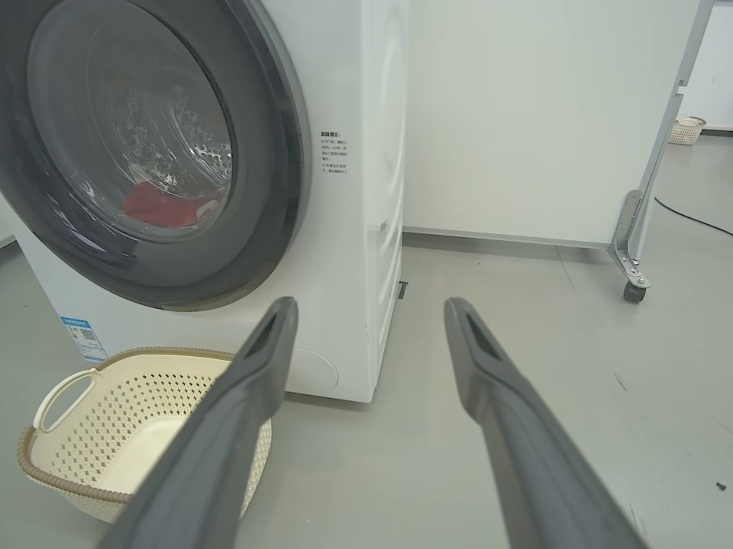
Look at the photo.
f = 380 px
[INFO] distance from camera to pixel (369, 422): 62.3 cm
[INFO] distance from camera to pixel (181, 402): 60.5 cm
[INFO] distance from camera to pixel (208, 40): 36.8 cm
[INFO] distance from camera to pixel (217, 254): 47.7 cm
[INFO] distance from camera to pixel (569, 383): 70.1 cm
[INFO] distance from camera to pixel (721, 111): 220.0 cm
